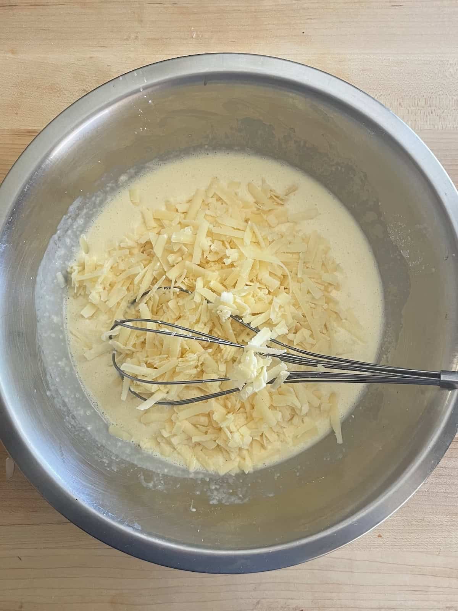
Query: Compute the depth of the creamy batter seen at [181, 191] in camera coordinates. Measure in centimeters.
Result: Looks like 37cm.
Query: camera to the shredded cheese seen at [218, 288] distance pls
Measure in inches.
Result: I'd estimate 13in.
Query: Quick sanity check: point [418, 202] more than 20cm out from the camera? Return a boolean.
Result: True
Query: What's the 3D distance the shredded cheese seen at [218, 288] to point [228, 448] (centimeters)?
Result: About 9cm apart.
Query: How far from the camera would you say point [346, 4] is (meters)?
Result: Roughly 0.36m.
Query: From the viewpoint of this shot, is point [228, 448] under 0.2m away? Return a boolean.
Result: False
